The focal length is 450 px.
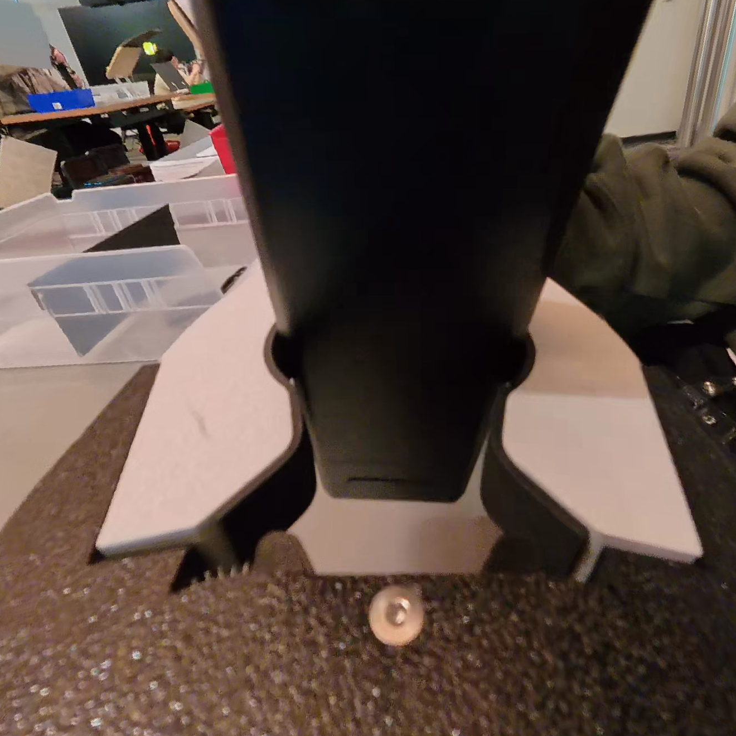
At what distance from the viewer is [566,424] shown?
76 mm

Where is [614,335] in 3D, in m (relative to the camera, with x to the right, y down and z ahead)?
(0.053, -0.007, 0.093)

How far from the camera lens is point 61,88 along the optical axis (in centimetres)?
306.5

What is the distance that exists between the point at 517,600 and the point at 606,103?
0.06 metres

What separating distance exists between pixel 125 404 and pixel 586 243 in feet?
0.85

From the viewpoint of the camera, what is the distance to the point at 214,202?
0.49 metres

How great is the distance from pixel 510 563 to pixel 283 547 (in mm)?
29

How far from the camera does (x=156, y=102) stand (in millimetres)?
3157

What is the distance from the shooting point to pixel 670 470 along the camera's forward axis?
69 millimetres

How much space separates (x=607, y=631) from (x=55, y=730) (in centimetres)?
5.4

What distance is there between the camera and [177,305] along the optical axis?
0.34 meters

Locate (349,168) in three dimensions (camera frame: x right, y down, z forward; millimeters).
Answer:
(-3, -28, 58)

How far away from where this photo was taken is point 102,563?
64 millimetres

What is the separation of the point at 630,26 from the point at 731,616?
0.223ft

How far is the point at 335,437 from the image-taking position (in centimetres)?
11.5

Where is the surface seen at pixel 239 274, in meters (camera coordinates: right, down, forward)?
(-0.123, -0.094, 0.433)

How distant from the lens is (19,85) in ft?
9.33
